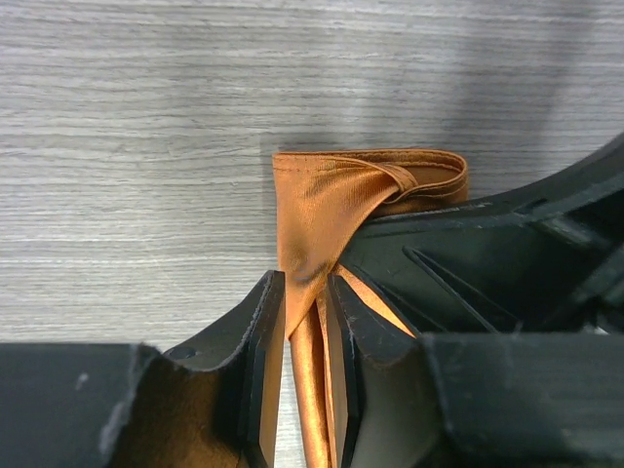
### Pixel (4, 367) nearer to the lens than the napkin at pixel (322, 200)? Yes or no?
yes

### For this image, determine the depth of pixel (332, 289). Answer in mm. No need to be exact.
approx. 125 millimetres

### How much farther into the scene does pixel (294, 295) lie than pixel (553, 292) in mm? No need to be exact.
approx. 64 millimetres

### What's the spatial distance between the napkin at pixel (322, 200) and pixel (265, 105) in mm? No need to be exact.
approx. 47 millimetres

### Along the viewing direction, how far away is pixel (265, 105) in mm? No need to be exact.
approx. 158 millimetres

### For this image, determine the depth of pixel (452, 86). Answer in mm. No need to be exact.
approx. 163 millimetres

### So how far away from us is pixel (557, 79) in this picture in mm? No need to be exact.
approx. 166 millimetres

